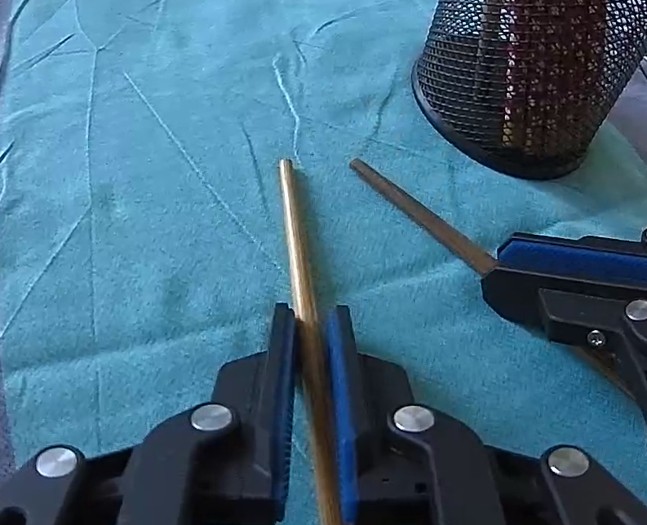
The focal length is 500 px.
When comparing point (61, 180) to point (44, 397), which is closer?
point (44, 397)

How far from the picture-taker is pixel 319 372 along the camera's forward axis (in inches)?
4.28

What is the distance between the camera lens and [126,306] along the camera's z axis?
11.7cm

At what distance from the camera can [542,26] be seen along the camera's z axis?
117 mm

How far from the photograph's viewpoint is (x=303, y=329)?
118 mm

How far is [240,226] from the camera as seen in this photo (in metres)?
0.133

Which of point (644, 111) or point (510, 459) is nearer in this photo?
point (510, 459)

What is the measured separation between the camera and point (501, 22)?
125mm

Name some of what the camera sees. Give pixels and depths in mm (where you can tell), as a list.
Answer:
- slim golden-brown bamboo chopstick [303, 257]: 129 mm
- black wire-mesh cylinder holder [540, 61]

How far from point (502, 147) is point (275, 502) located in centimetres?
12.9

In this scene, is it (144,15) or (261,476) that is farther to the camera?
(144,15)

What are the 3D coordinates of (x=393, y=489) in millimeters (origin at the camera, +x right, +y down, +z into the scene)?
(10, 34, 68)

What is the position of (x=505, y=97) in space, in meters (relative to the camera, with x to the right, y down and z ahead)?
(0.056, -0.049, 0.141)

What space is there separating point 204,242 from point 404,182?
0.204ft

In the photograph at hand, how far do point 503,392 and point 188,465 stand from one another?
8.3 cm

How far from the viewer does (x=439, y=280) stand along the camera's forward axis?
13.4 cm

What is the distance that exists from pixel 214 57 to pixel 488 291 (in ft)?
0.398

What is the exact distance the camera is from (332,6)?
0.192 m
